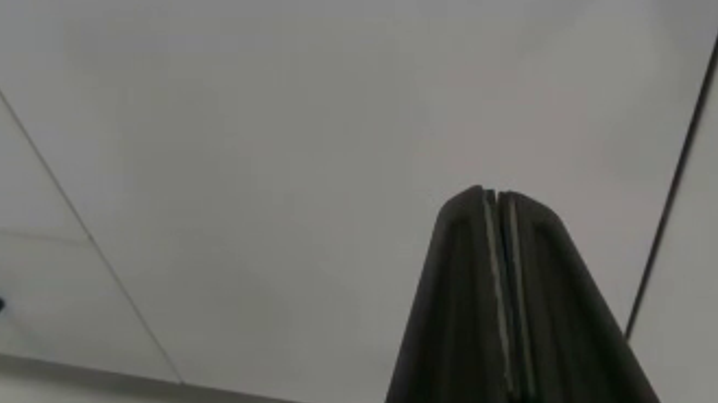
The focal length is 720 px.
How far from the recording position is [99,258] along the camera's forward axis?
0.561 meters

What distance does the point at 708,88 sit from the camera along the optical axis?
323 millimetres

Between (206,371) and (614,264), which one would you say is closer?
(614,264)

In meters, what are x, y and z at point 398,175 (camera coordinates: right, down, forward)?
(0.024, -0.015, 0.418)

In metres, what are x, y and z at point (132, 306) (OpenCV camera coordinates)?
(-0.183, 0.086, 0.606)

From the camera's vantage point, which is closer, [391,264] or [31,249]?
[391,264]

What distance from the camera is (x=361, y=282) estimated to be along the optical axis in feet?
1.660

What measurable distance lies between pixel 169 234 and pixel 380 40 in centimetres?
23.9

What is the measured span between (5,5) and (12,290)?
1.047ft

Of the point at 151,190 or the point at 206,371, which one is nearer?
the point at 151,190

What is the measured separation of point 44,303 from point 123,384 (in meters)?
0.212

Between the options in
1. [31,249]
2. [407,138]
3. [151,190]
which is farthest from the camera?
[31,249]

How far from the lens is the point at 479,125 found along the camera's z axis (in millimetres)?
377

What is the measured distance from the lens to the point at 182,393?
31.51 inches

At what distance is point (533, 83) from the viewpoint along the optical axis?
0.348 meters

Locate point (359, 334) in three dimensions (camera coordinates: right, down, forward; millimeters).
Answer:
(1, 104, 557)

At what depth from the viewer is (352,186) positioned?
435 mm

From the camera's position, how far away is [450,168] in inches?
15.93

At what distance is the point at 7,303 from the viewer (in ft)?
2.155

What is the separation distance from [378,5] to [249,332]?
0.338m

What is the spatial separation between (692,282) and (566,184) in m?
0.112

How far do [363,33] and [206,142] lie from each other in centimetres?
13.2

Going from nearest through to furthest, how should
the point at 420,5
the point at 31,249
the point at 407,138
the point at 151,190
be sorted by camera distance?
1. the point at 420,5
2. the point at 407,138
3. the point at 151,190
4. the point at 31,249
